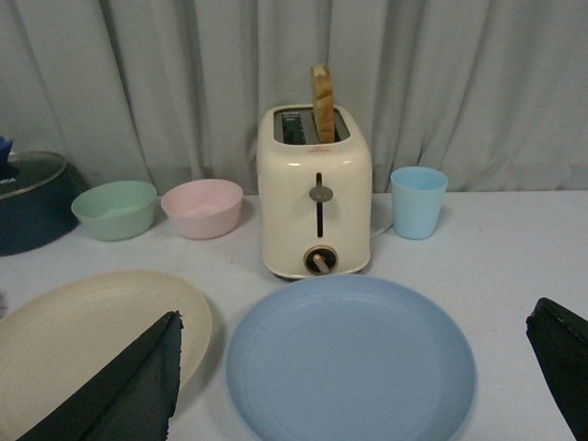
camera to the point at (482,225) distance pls 63.4 centimeters from the camera.
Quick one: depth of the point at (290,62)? 60.0 centimeters.
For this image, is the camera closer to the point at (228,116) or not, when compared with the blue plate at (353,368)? no
